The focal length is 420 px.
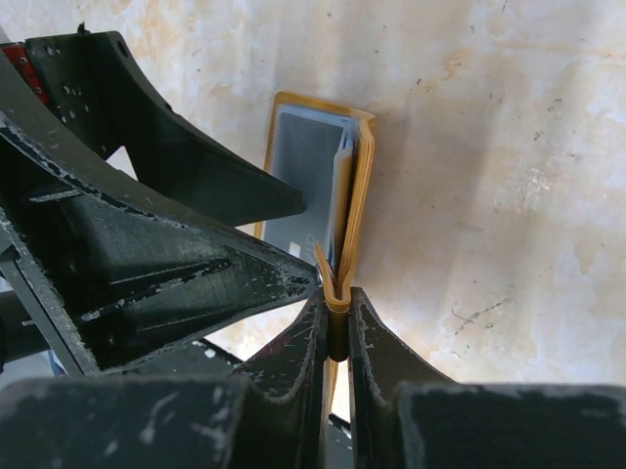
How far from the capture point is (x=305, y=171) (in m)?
0.230

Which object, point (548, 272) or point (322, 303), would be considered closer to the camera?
point (322, 303)

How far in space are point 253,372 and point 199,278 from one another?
79 mm

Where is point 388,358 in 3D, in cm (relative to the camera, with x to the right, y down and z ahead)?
(1.5, 2.5, 8.4)

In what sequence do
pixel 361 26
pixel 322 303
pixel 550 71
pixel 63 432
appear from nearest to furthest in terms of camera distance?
1. pixel 63 432
2. pixel 322 303
3. pixel 550 71
4. pixel 361 26

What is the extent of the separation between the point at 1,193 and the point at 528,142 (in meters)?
0.185

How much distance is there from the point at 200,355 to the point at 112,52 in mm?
222

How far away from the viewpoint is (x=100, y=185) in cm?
12.6

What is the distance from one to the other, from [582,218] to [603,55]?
6.4 centimetres

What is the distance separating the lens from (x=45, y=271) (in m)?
0.129

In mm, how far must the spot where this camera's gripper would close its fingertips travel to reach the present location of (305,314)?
36

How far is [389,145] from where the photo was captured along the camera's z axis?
0.212 metres

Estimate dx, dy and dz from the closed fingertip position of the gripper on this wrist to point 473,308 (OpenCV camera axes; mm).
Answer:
(68, 14, 49)

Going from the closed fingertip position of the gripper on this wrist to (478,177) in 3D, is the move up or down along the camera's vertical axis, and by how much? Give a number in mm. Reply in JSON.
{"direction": "up", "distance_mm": 48}

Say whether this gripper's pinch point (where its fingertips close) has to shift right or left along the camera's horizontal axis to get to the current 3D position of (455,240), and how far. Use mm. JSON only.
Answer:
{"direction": "right", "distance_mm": 59}

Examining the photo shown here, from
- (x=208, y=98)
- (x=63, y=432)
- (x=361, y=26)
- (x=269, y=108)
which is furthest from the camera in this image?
(x=208, y=98)

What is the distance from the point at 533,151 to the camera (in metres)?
0.172

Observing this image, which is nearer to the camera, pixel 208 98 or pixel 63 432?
pixel 63 432

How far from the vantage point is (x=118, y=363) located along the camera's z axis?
0.149m

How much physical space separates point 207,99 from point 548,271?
230mm

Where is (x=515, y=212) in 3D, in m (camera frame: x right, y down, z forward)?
(0.090, -0.010, 0.180)

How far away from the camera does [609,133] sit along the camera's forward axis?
0.154 metres

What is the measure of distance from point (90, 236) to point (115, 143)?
0.081 m

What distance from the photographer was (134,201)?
131 millimetres

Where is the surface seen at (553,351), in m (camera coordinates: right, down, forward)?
(0.107, 0.052, 0.178)

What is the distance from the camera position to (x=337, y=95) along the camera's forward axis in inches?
8.92

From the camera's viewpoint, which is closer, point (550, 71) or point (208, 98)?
point (550, 71)
